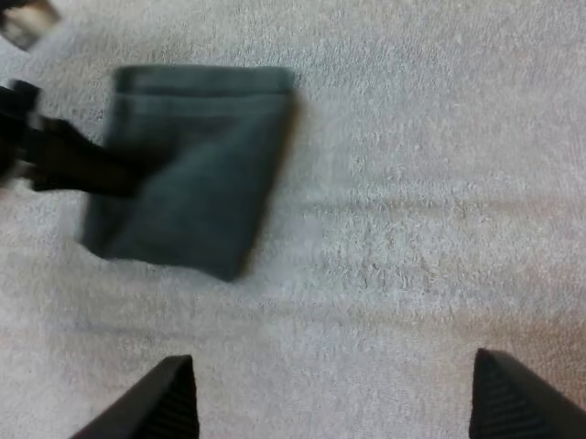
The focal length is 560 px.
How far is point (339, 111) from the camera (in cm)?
36.3
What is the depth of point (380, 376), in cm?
32.2
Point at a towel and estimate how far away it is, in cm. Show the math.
Pixel: (204, 127)
Edge pixels: (168, 264), (208, 67)
Size in pixels = sqrt((208 - 168)^2 + (264 - 67)^2) = 201 px
Physical size ≈ 14.7 cm
Distance from the camera = focal length * physical size / size in pixels = 560 * 14.7 / 201 = 41.0 cm
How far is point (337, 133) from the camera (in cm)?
36.1
